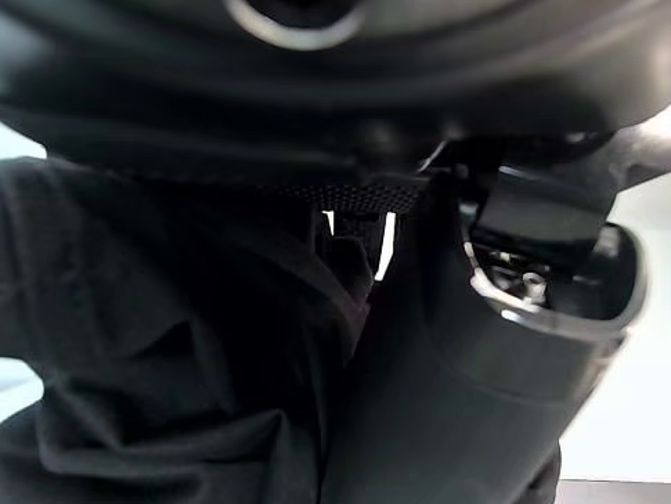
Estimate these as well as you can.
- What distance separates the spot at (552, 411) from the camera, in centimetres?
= 5.8
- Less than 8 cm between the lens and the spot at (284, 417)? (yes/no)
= Yes.
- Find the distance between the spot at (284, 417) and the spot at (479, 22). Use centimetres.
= 5.8
